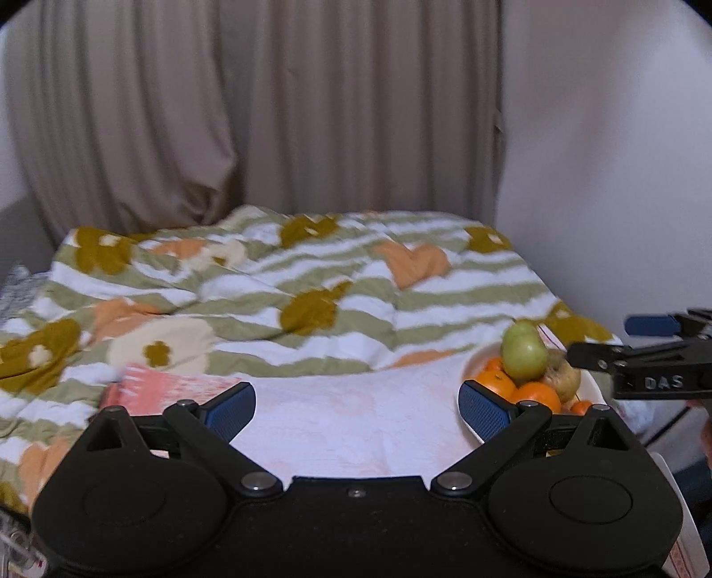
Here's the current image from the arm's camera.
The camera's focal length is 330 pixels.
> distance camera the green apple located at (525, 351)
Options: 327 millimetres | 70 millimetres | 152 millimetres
327 millimetres
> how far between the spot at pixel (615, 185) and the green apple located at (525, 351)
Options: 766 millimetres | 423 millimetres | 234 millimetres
766 millimetres
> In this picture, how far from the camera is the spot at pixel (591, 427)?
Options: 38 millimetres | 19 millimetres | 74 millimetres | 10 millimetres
74 millimetres
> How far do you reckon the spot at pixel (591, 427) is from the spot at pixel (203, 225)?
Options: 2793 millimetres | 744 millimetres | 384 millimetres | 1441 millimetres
1441 millimetres
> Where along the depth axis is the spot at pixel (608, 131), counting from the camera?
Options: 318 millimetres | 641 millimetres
641 millimetres
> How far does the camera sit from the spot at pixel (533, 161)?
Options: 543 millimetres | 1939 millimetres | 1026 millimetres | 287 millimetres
1026 millimetres
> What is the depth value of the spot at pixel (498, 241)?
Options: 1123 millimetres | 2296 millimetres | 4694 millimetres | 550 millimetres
1123 millimetres
